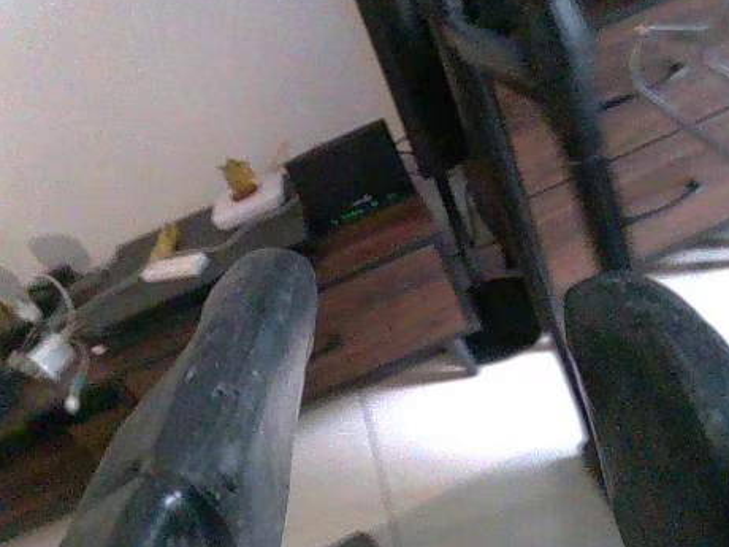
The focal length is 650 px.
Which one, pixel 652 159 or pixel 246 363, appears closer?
pixel 246 363

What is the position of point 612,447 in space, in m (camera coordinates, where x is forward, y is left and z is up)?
(0.087, -0.034, -0.024)

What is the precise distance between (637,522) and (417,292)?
37.07 inches

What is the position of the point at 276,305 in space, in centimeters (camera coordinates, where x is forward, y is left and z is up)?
(8.0, 1.1, -0.4)

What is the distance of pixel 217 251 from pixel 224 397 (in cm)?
103.7

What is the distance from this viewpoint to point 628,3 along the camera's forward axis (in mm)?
833

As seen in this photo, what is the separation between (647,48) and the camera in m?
0.844

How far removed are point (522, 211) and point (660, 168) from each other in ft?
0.739

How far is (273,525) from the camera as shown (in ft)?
0.247

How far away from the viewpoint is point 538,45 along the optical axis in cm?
31.4

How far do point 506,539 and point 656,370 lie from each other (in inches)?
36.15

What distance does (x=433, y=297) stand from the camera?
3.385 ft

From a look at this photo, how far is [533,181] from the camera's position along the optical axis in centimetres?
92.4

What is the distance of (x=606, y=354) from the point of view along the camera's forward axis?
3.41 inches

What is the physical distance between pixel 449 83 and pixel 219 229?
1.579 feet

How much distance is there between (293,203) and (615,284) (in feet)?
3.379

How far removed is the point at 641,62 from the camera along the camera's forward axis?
0.853m

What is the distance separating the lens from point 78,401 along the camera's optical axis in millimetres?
996

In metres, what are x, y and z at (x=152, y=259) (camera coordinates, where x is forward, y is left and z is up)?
(1.134, 0.373, 0.026)
